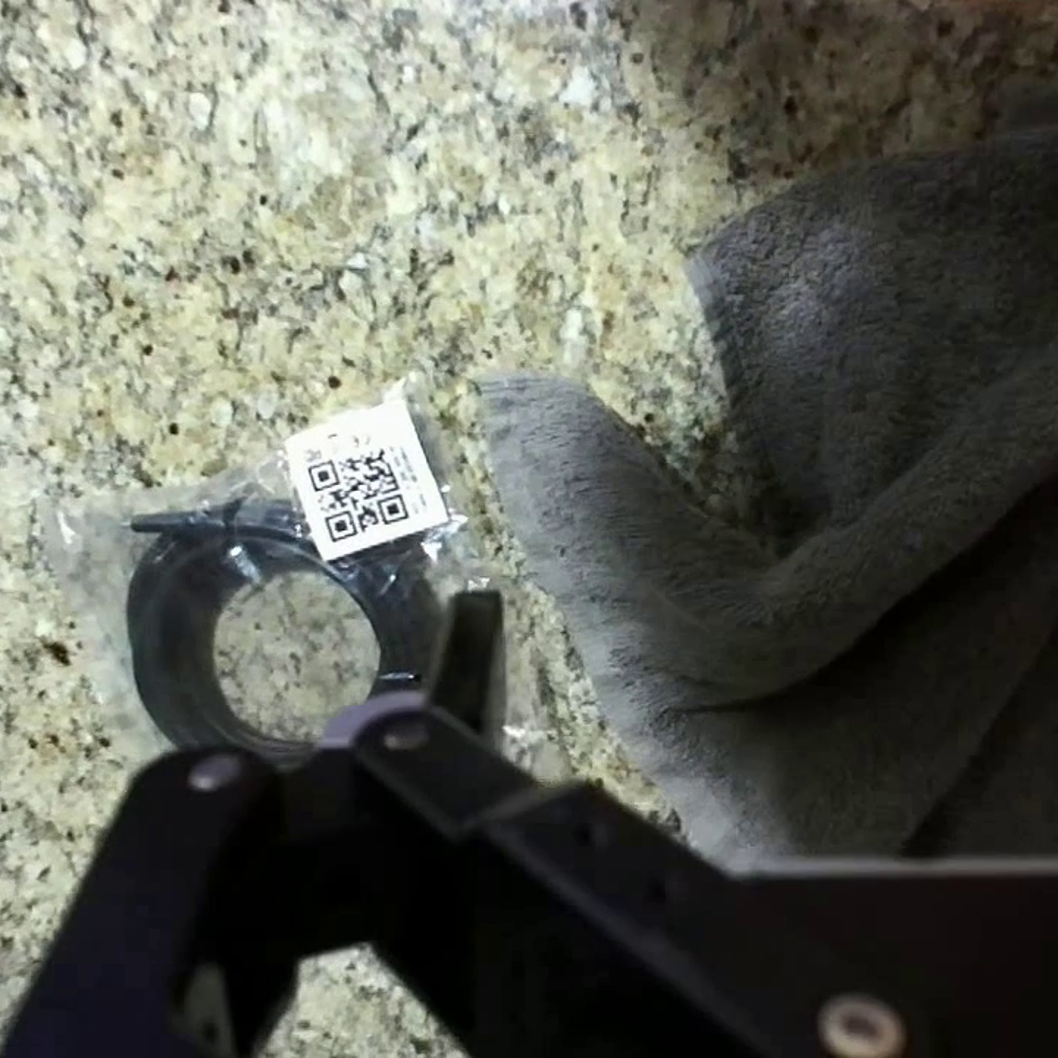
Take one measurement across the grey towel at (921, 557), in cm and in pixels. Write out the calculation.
Actual span ≈ 24.3 cm
Edges: (914, 833), (933, 154)
Span in pixels = sqrt((933 - 914)^2 + (833 - 154)^2) = 679 px
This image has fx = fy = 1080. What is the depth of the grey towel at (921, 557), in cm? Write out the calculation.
Distance = focal length * actual span / span in pixels = 1080 * 24.3 / 679 = 38.7 cm
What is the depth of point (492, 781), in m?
0.107
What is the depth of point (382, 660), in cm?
42.1
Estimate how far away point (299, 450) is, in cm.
41.6
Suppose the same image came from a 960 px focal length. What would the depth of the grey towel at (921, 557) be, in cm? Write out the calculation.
Distance = focal length * actual span / span in pixels = 960 * 24.3 / 679 = 34.4 cm
